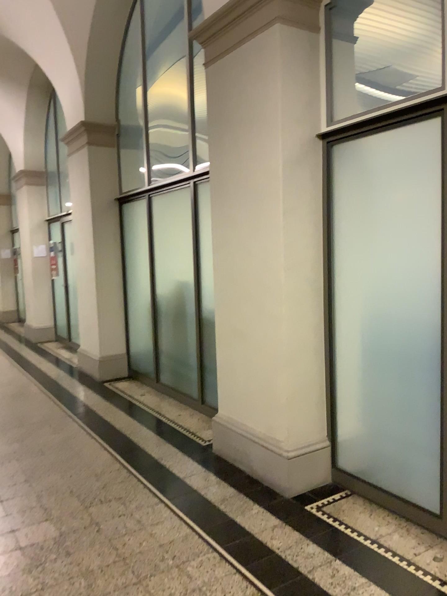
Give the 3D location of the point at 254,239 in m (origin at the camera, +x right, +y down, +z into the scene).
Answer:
(0.20, -0.33, 3.16)

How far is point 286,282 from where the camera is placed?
9.83 feet

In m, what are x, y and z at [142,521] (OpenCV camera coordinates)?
(-0.45, 1.28, 2.76)

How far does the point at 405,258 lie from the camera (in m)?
2.63

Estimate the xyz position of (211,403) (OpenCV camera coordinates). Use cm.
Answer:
(-10, 102, 455)

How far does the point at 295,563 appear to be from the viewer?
2.35 meters

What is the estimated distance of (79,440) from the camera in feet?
13.2

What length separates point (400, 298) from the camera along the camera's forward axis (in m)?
2.67

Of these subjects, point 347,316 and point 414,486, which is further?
point 347,316

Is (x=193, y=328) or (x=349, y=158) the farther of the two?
(x=193, y=328)

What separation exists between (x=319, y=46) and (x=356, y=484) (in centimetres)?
264

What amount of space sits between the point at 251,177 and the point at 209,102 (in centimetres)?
70

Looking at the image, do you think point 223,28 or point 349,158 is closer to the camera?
point 349,158

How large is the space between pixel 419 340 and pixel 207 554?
5.02 ft

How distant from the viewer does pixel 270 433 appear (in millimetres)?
3176

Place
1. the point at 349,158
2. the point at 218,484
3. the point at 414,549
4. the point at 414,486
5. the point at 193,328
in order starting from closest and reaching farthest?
the point at 414,549, the point at 414,486, the point at 349,158, the point at 218,484, the point at 193,328

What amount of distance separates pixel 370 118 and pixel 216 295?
1.57 meters

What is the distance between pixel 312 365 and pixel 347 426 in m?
0.43

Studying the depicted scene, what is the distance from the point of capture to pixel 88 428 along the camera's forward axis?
429 centimetres

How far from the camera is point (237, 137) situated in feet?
10.7

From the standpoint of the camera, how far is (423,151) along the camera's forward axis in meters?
2.49

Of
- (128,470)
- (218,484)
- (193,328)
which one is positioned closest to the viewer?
(218,484)

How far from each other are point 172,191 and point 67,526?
125 inches
